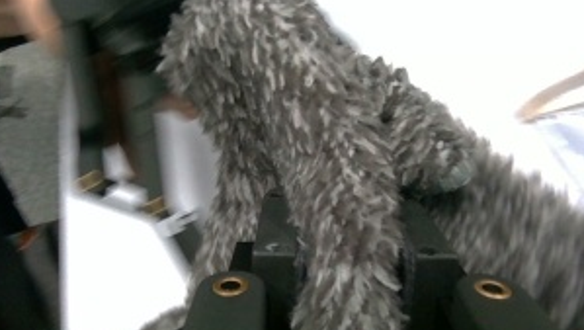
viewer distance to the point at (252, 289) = 0.07 metres
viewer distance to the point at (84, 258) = 0.24 metres
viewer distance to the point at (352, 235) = 0.07 metres
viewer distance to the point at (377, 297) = 0.07 metres
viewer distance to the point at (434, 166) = 0.09 metres
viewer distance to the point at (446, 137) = 0.09 metres
